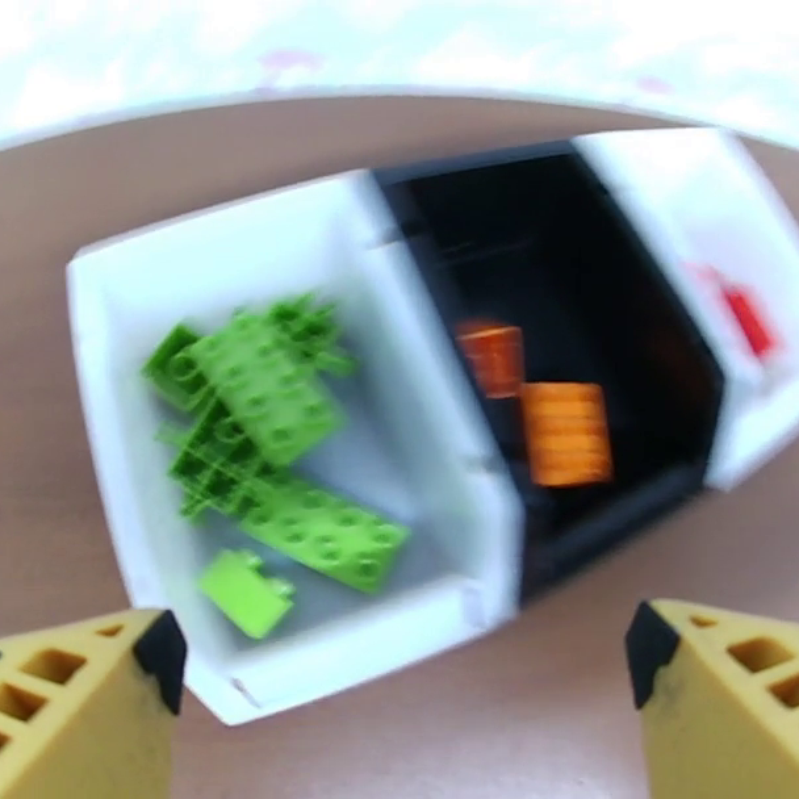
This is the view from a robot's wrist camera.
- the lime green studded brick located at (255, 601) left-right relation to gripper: left
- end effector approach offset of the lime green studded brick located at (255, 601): 2.7 inches
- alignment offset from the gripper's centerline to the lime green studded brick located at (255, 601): 2.0 inches to the left / 2.7 inches down
